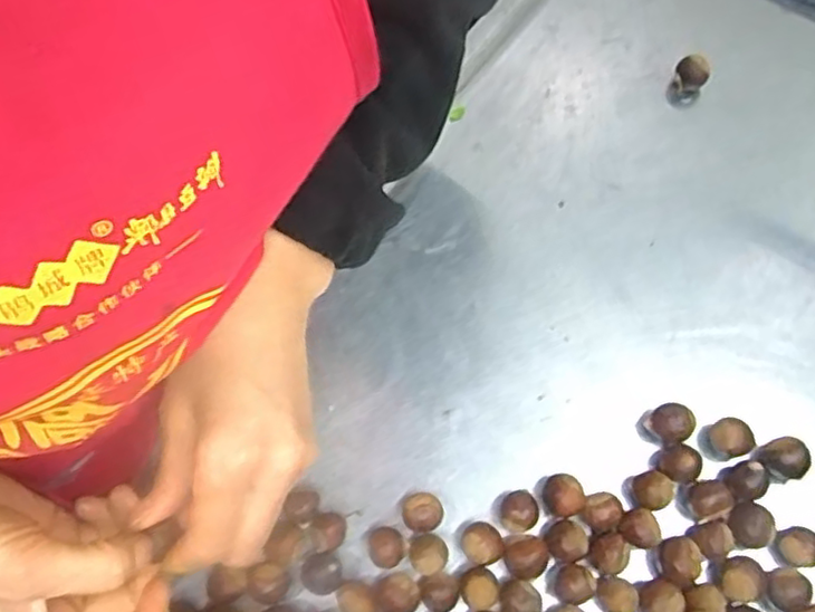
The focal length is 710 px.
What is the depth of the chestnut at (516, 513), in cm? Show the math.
Edge pixels: (518, 490), (518, 532)
Physical size ~ 2.4 cm
Size in pixels = 532 - 490 = 42 px
Distance from the camera = focal length * physical size / size in pixels = 710 * 2.4 / 42 = 40.6 cm
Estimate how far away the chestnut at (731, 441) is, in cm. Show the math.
Edge pixels: (710, 445), (752, 431)
Physical size ~ 2.6 cm
Size in pixels = sqrt((752 - 710)**2 + (445 - 431)**2) = 44 px
Distance from the camera = focal length * physical size / size in pixels = 710 * 2.6 / 44 = 42.0 cm
